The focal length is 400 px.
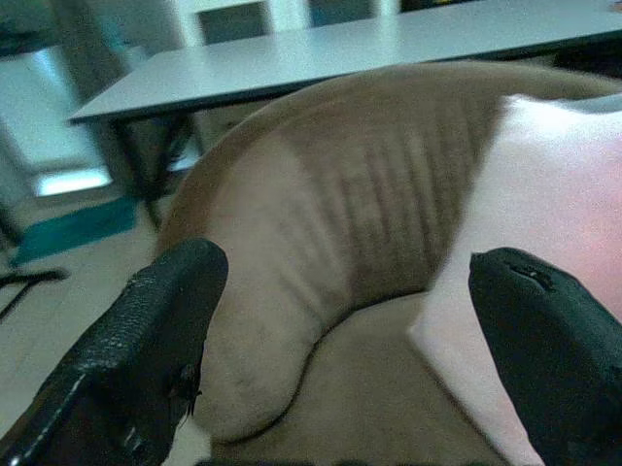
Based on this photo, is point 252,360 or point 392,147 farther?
point 392,147

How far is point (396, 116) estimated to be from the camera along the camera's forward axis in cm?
62.8

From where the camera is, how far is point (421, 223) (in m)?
0.65

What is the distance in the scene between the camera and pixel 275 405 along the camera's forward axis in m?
0.52

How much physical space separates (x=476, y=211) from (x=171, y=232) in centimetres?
37.8

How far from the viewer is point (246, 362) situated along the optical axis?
0.48 metres

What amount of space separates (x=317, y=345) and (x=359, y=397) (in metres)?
0.12

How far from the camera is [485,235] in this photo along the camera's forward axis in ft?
1.48

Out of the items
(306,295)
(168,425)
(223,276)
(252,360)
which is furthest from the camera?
(306,295)

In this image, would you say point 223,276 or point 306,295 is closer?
point 223,276

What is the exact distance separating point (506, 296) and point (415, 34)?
99.7 cm

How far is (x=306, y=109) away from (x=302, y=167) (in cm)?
10.1

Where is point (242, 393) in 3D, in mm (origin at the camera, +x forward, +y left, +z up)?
(476, 88, -194)

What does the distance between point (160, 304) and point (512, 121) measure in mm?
510

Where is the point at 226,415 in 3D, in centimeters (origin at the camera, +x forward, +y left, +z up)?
(47.8, 10.8, -22.1)

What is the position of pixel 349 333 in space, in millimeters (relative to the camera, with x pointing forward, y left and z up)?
(651, -55, -165)

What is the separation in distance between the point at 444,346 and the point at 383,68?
46.6cm

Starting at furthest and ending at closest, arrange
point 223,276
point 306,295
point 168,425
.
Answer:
point 306,295
point 223,276
point 168,425

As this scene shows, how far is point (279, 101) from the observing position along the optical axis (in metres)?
0.65

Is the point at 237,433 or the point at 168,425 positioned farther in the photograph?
the point at 237,433

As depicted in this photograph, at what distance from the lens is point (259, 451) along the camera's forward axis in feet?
1.69

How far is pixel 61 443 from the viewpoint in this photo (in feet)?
0.23

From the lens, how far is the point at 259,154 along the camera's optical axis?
22.79 inches
